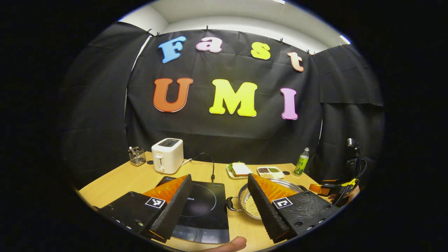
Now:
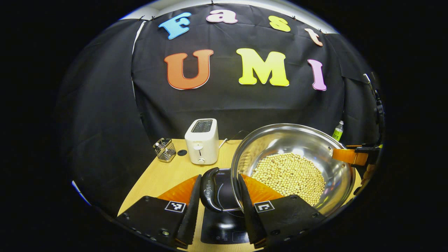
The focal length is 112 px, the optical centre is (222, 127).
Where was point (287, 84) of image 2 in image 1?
[254, 114]
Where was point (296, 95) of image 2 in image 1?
[263, 125]
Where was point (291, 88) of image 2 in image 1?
[258, 118]
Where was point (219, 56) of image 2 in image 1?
[197, 86]
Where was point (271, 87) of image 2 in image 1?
[239, 117]
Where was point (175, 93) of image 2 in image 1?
[157, 114]
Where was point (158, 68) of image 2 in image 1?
[148, 88]
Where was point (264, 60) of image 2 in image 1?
[235, 91]
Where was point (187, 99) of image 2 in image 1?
[165, 120]
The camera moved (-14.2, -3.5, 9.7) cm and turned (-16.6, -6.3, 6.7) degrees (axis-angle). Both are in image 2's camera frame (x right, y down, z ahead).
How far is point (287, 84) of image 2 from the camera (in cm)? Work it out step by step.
Match in image 1: (254, 114)
Lens distortion: too large to triangulate
Depth by eye ≈ 61.7 cm
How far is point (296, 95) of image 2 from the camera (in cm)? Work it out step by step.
Match in image 1: (263, 125)
Lens distortion: too large to triangulate
Depth by eye ≈ 62.7 cm
